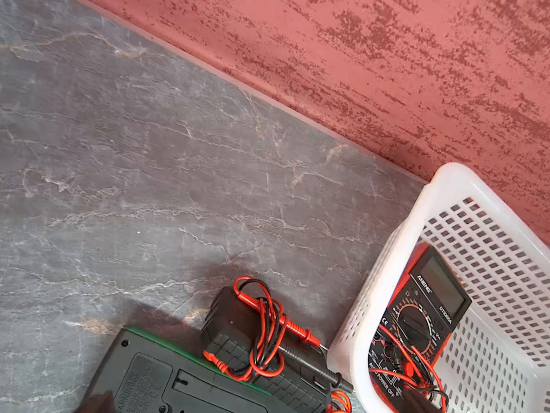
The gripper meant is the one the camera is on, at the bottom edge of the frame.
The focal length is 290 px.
**I'd like the distance from the camera to the red multimeter. A rough figure will do.**
33 centimetres

**What lateral offset do the fingertips have to make up to be aligned with the red multimeter? A rough figure will do.**
20 centimetres to the right

